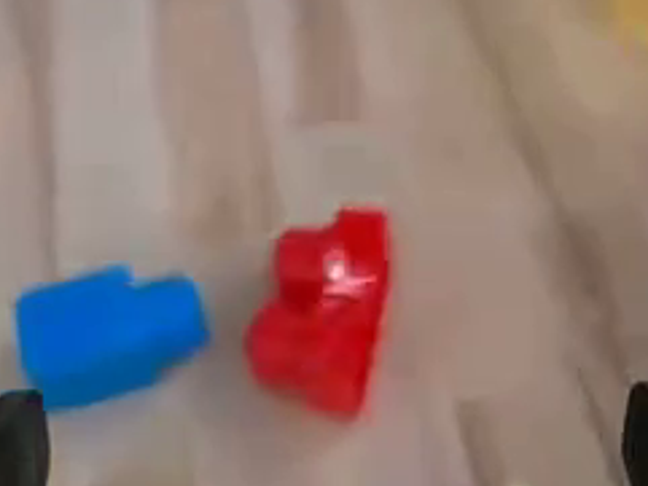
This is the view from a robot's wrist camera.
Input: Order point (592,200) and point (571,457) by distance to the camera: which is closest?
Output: point (571,457)
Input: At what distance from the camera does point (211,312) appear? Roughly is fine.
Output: 12 inches
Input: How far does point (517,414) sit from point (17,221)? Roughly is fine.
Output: 8 inches
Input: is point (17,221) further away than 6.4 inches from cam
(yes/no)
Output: yes
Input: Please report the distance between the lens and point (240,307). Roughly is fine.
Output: 12 inches
